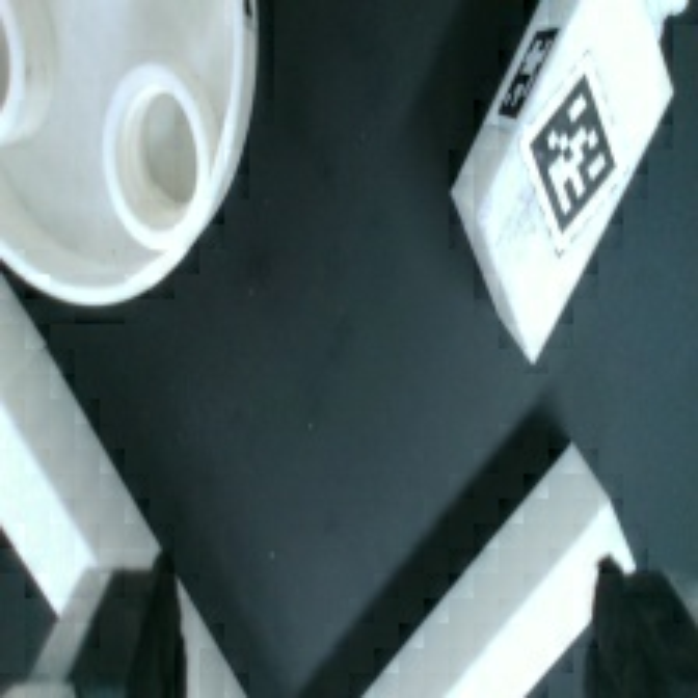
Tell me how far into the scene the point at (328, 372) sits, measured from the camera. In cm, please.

Around 19.8 cm.

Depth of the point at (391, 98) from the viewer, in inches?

Around 7.2 in.

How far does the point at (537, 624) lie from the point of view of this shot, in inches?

Around 7.3 in.

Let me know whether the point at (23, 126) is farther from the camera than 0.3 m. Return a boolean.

False

